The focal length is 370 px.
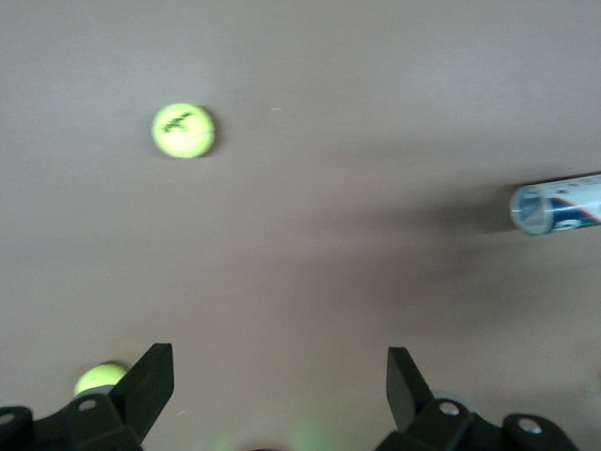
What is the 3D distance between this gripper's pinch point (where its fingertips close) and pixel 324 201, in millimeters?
387

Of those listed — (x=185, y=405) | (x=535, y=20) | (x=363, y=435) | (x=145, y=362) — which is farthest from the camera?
(x=363, y=435)

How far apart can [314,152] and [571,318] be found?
0.535 m

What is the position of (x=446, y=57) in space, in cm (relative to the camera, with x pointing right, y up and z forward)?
(19.4, 23.3, 49.1)

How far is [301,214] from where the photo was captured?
53.8cm

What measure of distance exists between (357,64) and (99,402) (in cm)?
48.5

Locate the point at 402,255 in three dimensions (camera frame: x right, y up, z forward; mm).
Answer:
(155, -40, 569)

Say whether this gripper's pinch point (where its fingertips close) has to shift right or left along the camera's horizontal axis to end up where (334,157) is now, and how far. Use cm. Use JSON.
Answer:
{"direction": "right", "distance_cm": 5.5}

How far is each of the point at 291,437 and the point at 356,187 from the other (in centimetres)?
46.7

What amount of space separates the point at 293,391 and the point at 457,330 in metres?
0.300

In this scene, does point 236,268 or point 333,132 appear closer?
point 333,132

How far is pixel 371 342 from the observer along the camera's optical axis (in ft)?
2.002

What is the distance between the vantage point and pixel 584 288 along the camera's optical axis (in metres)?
0.614

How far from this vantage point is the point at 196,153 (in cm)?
46.4

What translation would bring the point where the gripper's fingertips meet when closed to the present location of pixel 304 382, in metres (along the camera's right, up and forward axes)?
(0.013, -0.201, 0.459)

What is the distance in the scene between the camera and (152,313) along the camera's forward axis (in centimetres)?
56.7

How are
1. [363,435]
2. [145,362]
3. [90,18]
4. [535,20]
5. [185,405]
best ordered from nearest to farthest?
[145,362] < [90,18] < [535,20] < [185,405] < [363,435]

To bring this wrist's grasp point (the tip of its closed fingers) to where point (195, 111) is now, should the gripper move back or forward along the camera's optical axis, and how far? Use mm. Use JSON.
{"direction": "forward", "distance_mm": 281}

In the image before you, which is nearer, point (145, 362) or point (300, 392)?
point (145, 362)

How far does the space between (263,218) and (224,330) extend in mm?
196

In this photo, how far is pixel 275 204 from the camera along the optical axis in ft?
1.741

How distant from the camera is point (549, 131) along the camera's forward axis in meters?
0.532

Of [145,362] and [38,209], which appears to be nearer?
[145,362]

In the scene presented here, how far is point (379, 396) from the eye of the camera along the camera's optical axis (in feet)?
2.114

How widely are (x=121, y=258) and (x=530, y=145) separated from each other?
24.80 inches

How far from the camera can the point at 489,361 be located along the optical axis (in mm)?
640

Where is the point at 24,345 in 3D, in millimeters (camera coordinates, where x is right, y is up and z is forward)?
(-437, -182, 566)
